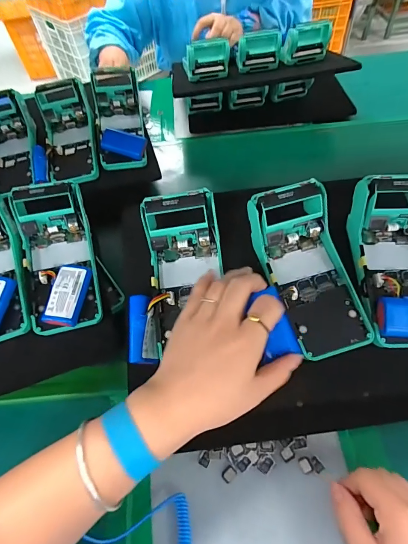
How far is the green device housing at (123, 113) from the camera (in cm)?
54.2
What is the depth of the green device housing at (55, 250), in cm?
37.8
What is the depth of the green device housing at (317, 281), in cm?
33.5
